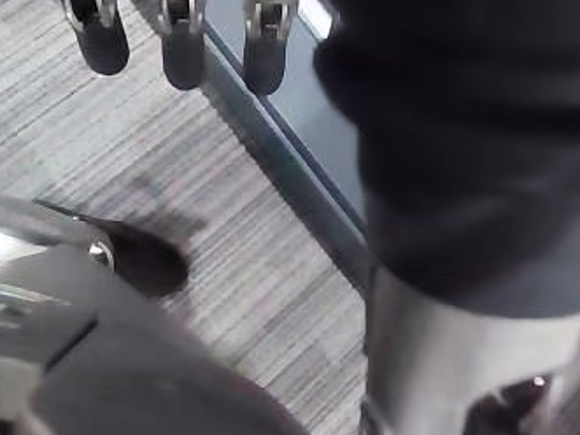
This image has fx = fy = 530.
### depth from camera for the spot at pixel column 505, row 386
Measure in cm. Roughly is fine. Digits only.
9

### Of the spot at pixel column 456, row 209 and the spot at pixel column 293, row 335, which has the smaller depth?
spot at pixel column 456, row 209

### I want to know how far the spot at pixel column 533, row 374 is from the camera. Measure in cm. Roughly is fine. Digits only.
9

